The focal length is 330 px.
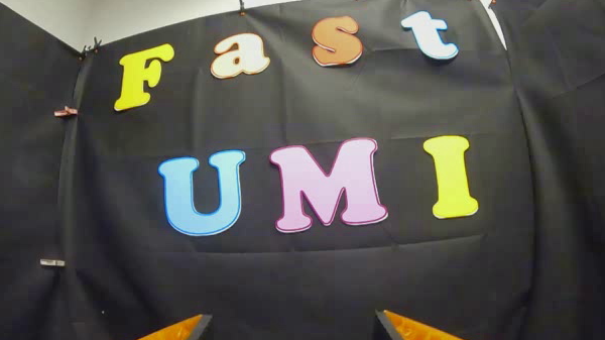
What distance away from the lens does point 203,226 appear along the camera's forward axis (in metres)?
1.026

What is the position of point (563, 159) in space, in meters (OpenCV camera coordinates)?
(0.801, -0.041, 0.784)

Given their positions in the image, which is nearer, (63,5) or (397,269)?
(397,269)

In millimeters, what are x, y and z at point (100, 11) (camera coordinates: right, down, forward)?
(-2107, -1931, 2613)

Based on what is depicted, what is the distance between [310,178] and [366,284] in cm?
40.8

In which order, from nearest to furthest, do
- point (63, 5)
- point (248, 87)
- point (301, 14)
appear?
point (248, 87) < point (301, 14) < point (63, 5)

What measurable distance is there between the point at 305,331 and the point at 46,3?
367.0 centimetres

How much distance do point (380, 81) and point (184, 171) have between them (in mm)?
789

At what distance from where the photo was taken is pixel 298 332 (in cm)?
88.0

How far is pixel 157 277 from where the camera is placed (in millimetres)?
986

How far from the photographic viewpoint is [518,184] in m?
0.897

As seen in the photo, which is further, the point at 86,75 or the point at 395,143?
the point at 86,75

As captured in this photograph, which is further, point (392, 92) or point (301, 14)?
point (301, 14)

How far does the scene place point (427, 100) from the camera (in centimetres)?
106.1

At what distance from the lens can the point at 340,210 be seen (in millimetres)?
976

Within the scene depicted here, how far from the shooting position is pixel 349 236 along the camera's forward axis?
3.095 feet

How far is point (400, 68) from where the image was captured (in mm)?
1134

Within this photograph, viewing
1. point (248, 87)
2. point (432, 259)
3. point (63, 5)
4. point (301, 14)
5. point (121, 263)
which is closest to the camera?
point (432, 259)

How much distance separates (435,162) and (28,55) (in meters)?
1.975

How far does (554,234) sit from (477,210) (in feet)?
0.902

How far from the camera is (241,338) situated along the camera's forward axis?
896 millimetres

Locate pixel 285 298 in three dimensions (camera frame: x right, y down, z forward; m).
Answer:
(-0.048, 0.436, 0.914)

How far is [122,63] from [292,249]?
137.4 cm
